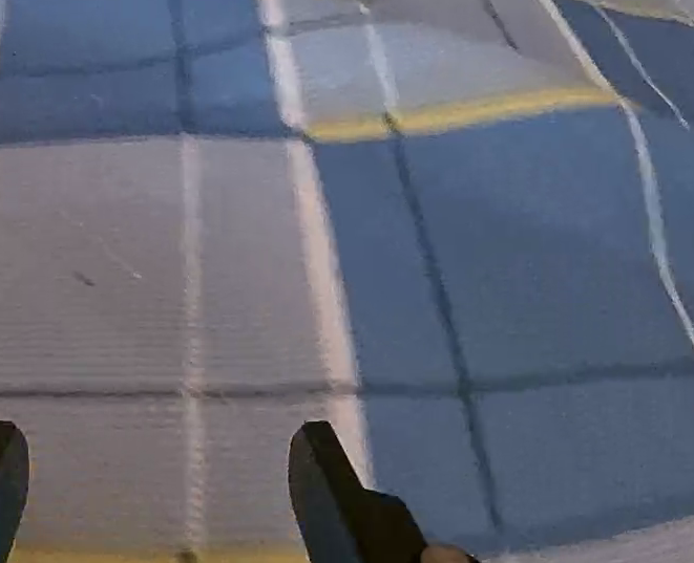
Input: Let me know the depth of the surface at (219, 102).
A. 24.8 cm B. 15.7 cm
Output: A. 24.8 cm
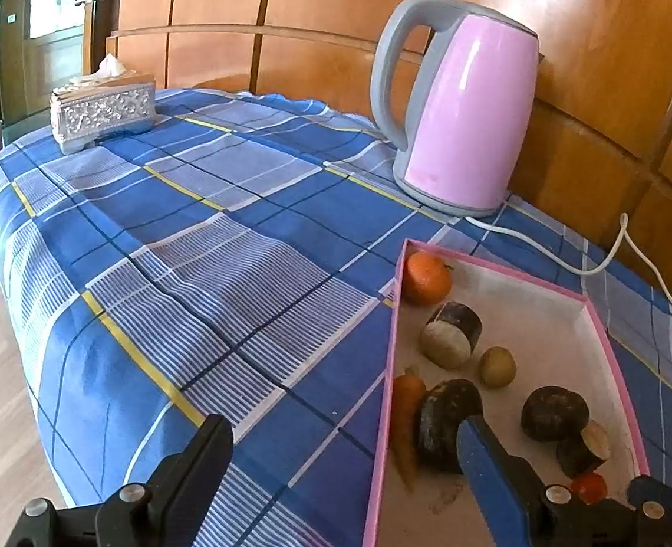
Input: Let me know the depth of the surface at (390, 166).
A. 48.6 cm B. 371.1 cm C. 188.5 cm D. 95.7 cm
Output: A. 48.6 cm
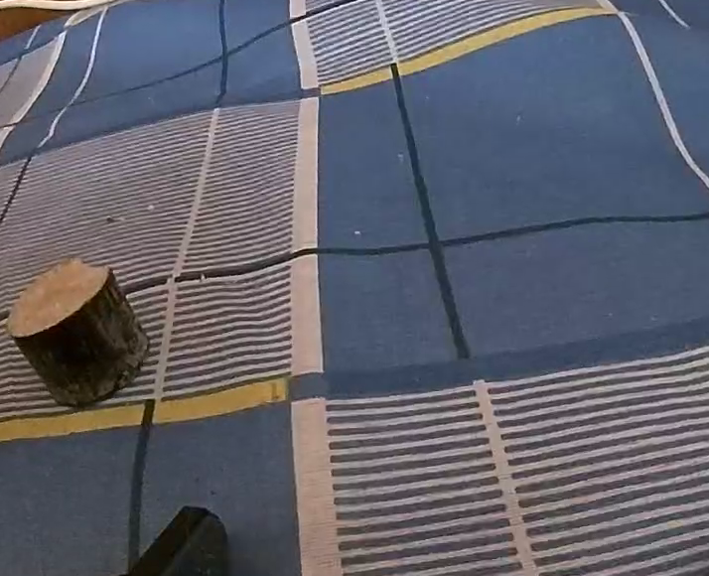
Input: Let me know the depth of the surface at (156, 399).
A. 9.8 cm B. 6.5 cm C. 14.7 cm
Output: C. 14.7 cm
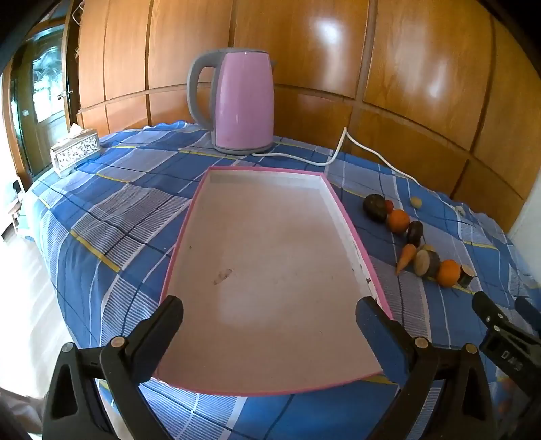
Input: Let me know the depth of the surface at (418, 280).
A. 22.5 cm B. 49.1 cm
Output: A. 22.5 cm
